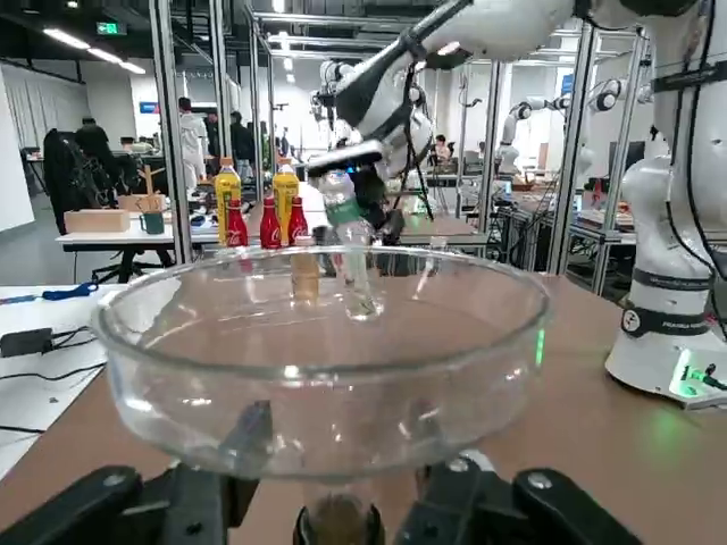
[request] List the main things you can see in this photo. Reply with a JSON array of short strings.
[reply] ["clear glass bowl", "black gripper fingers", "white robot arms", "red bottles", "yellow bottles", "clear bottle with a green label", "green mug", "metal frame", "tables", "black cables", "people", "green exit sign"]
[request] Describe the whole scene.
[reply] This is a busy indoor robotics workspace, with a clear glass bowl close to the camera above a brown tabletop and black gripper fingers below it. A white robot arm stands on the right and reaches over toward a clear bottle with a green label. Behind it are metal frames, tables with red and yellow bottles, more robot arms and several people.
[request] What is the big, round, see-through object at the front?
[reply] It is a clear glass bowl.
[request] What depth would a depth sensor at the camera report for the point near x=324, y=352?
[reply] I'd estimate 7.1 inches.
